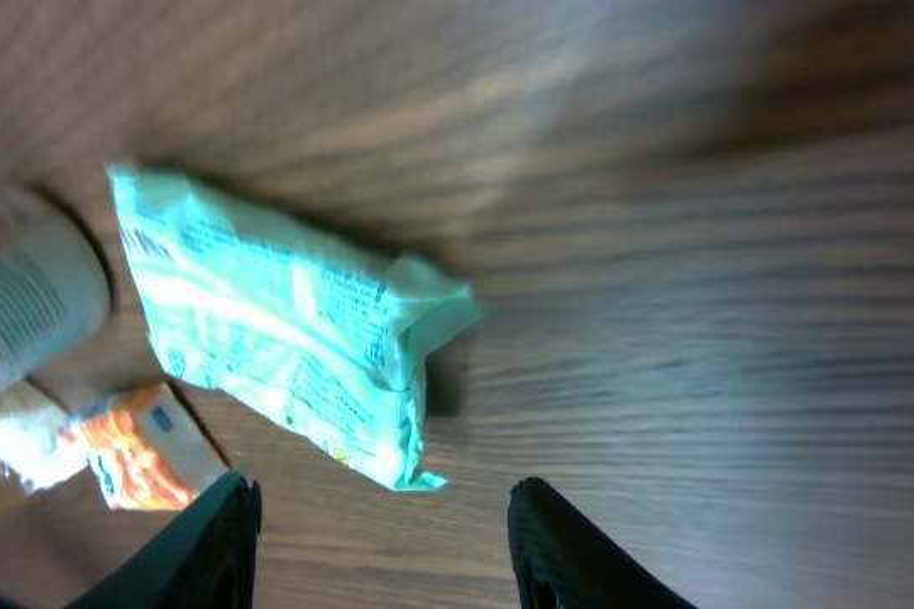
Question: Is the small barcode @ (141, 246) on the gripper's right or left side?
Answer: Left.

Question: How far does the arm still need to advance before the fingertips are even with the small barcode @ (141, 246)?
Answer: Approximately 3.4 inches.

